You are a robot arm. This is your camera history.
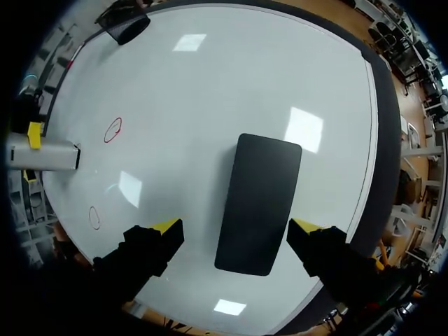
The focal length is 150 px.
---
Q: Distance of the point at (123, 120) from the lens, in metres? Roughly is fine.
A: Roughly 0.14 m
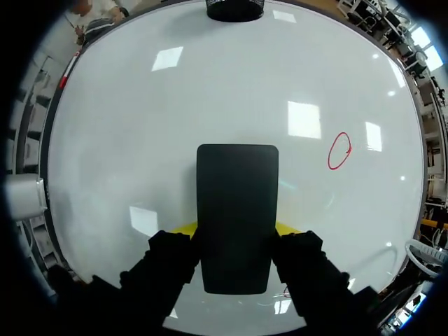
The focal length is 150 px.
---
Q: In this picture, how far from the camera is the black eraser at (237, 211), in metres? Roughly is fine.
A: Roughly 0.08 m
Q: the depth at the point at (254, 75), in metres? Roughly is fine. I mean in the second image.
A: Roughly 0.12 m
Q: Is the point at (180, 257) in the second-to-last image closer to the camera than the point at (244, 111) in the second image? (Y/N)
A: N
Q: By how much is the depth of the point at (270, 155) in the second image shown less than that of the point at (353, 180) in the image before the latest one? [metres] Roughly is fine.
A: 0.05 m
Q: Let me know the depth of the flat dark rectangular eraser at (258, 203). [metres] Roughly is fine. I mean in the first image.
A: Roughly 0.10 m
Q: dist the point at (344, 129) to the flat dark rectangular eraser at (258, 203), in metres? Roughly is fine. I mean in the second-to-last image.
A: Roughly 0.13 m
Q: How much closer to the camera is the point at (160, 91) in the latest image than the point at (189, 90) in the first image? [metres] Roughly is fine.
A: 0.02 m
